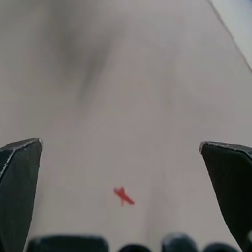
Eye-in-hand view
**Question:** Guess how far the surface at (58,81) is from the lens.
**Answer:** 0.191m.

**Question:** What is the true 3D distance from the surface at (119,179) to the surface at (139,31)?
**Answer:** 0.159m.

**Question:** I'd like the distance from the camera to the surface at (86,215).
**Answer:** 0.147m.

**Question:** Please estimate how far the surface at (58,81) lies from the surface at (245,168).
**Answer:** 0.148m.

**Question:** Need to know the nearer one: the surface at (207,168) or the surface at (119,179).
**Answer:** The surface at (207,168).

